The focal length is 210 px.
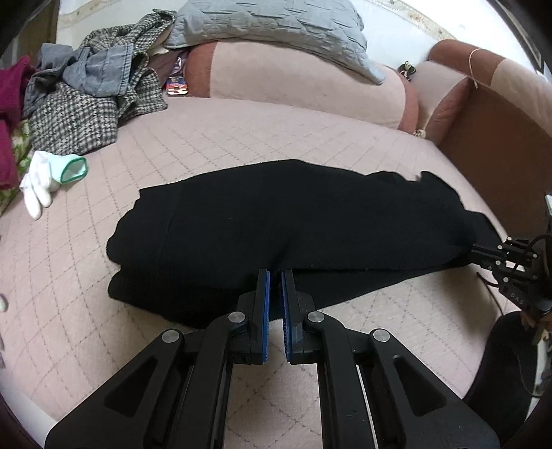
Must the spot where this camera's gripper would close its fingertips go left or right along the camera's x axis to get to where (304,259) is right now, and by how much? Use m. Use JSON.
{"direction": "right", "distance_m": 0.023}

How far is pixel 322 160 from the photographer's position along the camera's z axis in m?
0.32

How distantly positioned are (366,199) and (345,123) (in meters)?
0.36

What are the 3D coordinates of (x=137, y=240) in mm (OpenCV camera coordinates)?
(-98, 11, 129)

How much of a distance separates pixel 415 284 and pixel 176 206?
0.783ft

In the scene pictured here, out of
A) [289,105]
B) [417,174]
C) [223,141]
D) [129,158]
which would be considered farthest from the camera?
[289,105]

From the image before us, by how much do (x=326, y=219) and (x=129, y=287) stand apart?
16.1 cm

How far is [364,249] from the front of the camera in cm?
16.9

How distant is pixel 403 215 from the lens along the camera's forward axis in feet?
0.70

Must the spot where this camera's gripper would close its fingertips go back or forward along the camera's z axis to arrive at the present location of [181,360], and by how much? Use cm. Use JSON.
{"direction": "back", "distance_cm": 7.3}

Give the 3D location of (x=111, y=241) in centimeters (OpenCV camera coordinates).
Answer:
(-12.7, 1.3, 13.1)

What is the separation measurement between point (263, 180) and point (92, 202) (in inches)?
8.14

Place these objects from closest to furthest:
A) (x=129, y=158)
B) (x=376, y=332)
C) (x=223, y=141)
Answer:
(x=376, y=332)
(x=129, y=158)
(x=223, y=141)

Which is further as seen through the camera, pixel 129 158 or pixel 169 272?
pixel 129 158

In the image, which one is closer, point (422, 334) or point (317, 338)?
point (317, 338)

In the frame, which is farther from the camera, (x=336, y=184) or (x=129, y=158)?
(x=129, y=158)

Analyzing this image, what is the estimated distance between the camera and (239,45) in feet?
1.47

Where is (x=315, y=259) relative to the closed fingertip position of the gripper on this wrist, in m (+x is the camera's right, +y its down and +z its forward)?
(0.031, -0.010, 0.020)

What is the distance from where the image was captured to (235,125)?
362 mm

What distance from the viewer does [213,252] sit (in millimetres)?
133

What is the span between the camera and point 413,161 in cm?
40.1

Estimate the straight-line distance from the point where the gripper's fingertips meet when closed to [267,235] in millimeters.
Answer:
34

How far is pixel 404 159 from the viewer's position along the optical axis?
39.7 cm

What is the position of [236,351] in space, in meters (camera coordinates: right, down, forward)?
(-0.013, 0.043, 0.063)

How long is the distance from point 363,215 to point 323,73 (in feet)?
1.74

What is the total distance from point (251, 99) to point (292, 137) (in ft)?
0.95

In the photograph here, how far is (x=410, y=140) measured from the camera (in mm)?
535
